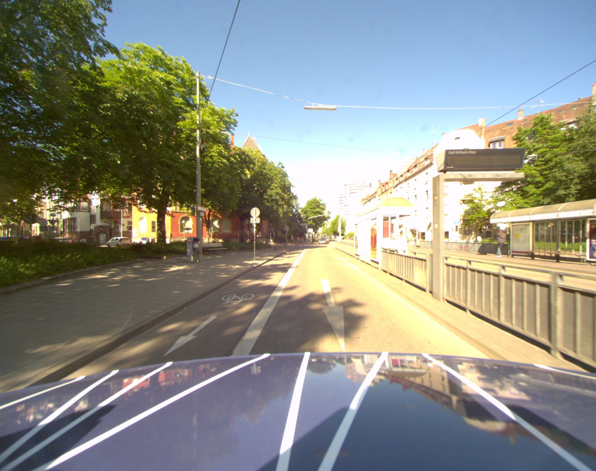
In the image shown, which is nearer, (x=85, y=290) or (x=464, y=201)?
(x=85, y=290)

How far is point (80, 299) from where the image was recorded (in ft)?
18.8

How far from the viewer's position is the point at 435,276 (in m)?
4.74

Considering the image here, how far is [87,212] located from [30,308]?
2187 inches

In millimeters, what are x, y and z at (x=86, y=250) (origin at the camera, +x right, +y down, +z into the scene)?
(-10172, 737, 11550)

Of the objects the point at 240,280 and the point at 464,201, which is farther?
the point at 464,201

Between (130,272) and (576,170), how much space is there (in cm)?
2956

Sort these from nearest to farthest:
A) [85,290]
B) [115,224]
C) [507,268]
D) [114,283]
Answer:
1. [85,290]
2. [114,283]
3. [507,268]
4. [115,224]

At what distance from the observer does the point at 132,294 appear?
6.31 metres

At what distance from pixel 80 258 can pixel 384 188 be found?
74.9 meters

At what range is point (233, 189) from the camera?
813 inches

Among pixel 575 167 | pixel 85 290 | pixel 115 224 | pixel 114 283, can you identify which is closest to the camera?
pixel 85 290

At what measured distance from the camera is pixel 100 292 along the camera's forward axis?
251 inches

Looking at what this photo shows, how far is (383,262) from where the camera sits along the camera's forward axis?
28.1ft

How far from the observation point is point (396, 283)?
23.5 ft

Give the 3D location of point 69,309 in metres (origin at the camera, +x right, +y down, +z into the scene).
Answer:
(-4.77, 1.55, 5.02)

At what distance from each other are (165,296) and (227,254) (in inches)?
491

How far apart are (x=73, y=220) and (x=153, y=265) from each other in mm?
51948

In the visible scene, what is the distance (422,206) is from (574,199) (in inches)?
999

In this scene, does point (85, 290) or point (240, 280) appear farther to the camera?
point (240, 280)

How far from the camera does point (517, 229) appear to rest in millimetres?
13364

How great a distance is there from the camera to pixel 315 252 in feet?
73.6

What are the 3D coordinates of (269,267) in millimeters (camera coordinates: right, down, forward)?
(-1490, 1734, 12556)
